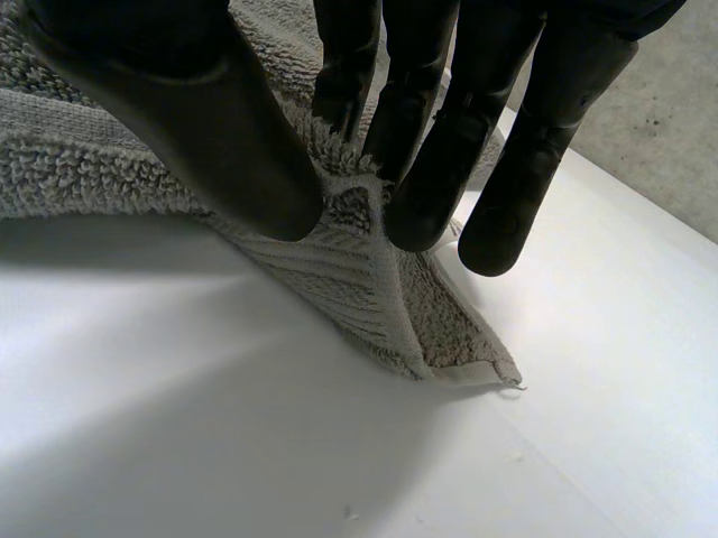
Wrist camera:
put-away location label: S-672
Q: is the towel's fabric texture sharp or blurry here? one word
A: sharp
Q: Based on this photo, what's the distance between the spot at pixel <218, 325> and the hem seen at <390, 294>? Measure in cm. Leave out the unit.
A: 5.1
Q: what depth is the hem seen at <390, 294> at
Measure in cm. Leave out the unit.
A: 13.1
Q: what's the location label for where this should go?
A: S-672
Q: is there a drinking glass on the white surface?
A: no, there isn't one
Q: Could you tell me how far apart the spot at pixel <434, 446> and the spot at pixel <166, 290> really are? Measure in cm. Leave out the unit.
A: 8.9
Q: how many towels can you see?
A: just one
